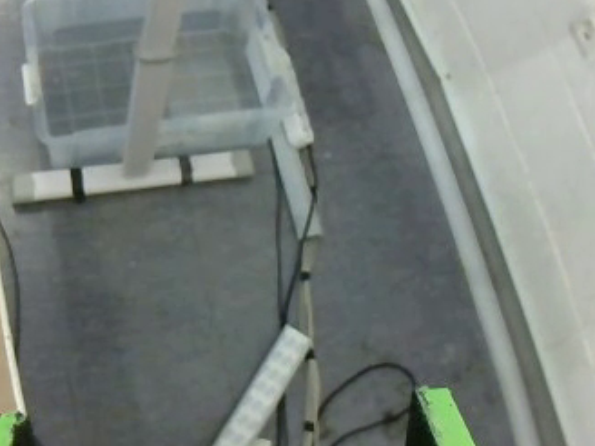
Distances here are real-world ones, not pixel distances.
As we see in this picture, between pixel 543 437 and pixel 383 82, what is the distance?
0.920 m

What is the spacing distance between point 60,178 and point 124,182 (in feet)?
0.426

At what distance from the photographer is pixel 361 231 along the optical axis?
1433 millimetres

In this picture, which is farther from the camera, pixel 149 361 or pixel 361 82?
pixel 361 82

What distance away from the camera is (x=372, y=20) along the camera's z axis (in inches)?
66.45

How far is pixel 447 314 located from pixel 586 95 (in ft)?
1.828

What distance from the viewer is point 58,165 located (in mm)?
1289

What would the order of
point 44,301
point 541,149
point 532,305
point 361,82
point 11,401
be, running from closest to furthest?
1. point 11,401
2. point 44,301
3. point 541,149
4. point 532,305
5. point 361,82

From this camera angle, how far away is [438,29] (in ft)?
5.099

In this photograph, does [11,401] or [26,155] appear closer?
[11,401]

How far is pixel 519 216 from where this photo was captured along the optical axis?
138.5cm

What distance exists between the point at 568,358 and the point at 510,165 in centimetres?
42.8

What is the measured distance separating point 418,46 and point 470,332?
0.725 meters

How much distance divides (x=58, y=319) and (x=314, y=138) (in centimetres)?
68.8

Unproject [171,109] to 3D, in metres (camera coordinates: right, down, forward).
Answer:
(-0.278, -0.253, 1.439)

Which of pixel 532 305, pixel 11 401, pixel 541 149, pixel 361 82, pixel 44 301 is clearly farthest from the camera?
pixel 361 82

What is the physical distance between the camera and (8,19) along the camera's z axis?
55.52 inches

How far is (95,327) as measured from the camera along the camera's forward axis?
1.202 m

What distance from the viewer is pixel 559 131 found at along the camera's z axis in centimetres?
123.6

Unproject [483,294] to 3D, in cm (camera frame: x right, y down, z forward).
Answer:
(41.9, 15.8, 144.6)

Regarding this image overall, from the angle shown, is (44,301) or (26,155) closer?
(44,301)

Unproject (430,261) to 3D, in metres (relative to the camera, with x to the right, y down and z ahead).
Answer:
(0.297, 0.085, 1.451)

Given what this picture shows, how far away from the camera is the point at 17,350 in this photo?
3.748 ft
